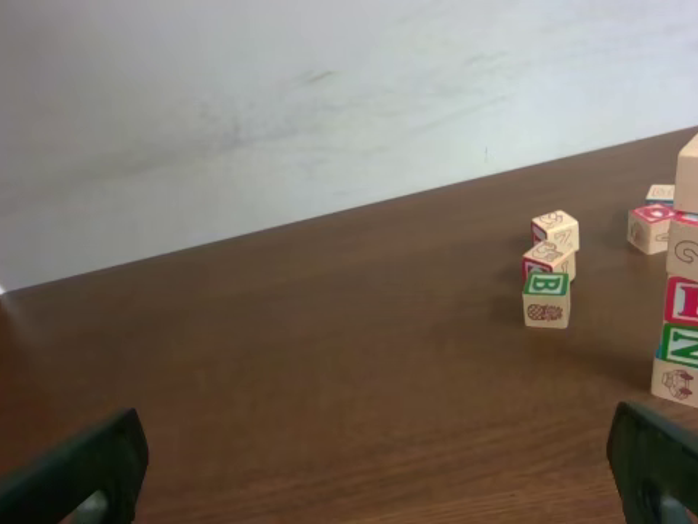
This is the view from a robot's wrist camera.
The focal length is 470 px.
1. Judging from the image, how far is the surface at 342,457 from the surface at 137,50? Tell me briefly.
roughly 49.1 centimetres
2. Would the surface at 394,184 be farther from the viewpoint than the surface at 518,402?
yes
3. which is deeper the surface at 137,50 or the surface at 342,457
Tell me briefly.
Probably the surface at 137,50.
4. What distance separates the surface at 394,374 from the surface at 394,184? Tell me briefly.
Close to 32.6 centimetres.
5. How far away from the viewer does the surface at 410,102 sit? Tell me briefly.
About 56.4 centimetres from the camera.
6. Compare the depth of the surface at 394,374 and the surface at 345,265; which is closer to the camera? Answer in a sentence.
I'd say the surface at 394,374.
7. Kindly provide the distance between the surface at 518,402 and the surface at 410,102. Tell me briefly.
Straight line: 38.9 centimetres.
